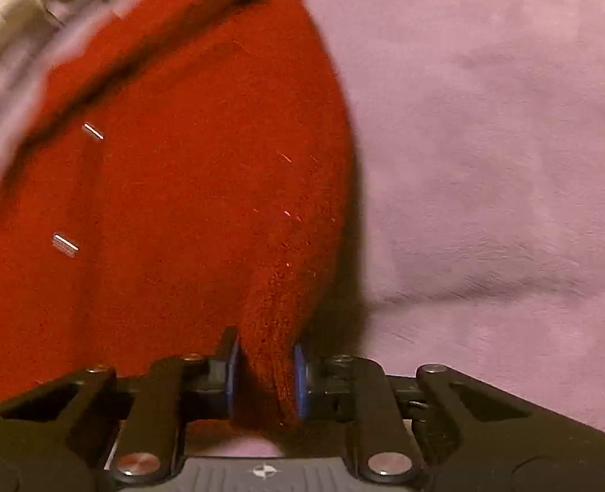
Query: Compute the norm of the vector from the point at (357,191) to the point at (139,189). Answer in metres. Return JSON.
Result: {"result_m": 0.13}
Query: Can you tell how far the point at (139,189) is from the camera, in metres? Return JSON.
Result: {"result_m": 0.23}
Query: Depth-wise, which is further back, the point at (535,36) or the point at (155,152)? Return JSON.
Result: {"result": "point at (155,152)"}
